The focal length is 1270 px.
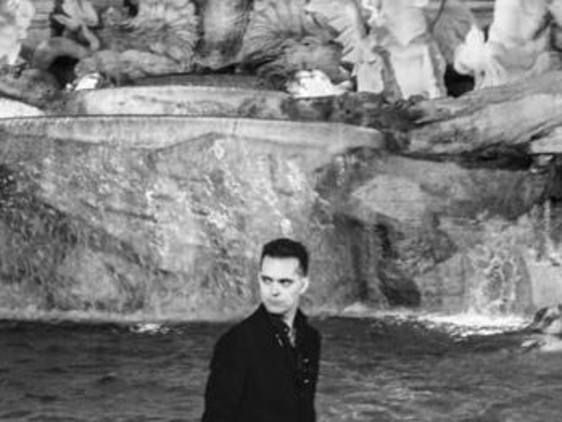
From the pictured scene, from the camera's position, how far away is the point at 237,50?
14.2 metres

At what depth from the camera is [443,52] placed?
13523 mm

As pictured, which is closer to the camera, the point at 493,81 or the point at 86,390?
the point at 86,390

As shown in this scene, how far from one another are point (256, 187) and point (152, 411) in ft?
12.3

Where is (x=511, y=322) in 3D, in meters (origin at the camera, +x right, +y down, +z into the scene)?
(1.55, 0.76, 8.64)

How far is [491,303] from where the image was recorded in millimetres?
8990

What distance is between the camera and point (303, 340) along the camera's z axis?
3482mm

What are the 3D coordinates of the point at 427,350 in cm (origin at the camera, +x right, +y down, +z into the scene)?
(85, 81, 743)

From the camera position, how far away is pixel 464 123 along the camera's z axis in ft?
33.4

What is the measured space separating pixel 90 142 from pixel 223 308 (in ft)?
5.14

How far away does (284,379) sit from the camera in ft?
11.2

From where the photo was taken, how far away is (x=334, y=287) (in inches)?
370

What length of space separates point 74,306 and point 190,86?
3377mm

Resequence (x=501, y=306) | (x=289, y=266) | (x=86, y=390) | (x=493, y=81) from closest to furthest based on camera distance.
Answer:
(x=289, y=266) → (x=86, y=390) → (x=501, y=306) → (x=493, y=81)

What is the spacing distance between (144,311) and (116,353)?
1803mm

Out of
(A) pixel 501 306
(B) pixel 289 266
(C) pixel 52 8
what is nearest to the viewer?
(B) pixel 289 266

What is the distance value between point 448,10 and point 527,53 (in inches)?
78.1

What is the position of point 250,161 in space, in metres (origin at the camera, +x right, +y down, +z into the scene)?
(-0.23, -0.36, 9.30)

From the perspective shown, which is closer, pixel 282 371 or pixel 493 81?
pixel 282 371

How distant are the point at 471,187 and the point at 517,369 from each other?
2667 mm

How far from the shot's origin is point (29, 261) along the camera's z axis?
9525 millimetres

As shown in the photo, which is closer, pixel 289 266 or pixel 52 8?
pixel 289 266

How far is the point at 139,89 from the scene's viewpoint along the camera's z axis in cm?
1175
